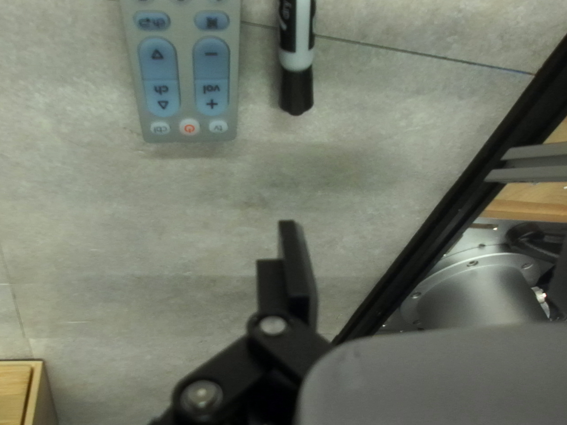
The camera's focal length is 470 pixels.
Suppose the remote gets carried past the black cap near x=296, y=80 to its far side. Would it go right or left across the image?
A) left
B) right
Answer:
B)
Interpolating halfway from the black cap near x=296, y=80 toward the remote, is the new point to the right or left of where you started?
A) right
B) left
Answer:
B)
